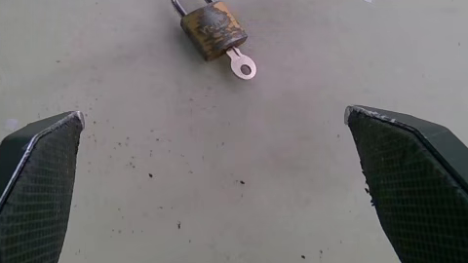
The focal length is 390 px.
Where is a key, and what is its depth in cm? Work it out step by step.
Pixel: (242, 65)
Opposite edges: (227, 51), (253, 76)
Apparent size = sqrt((253 - 227)^2 + (76 - 51)^2) = 36 px
Physical size: about 1.7 cm
Depth = focal length * physical size / apparent size = 390 * 1.7 / 36 = 18.4 cm
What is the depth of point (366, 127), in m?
0.09
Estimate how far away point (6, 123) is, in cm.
16.7
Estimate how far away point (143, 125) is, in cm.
17.4
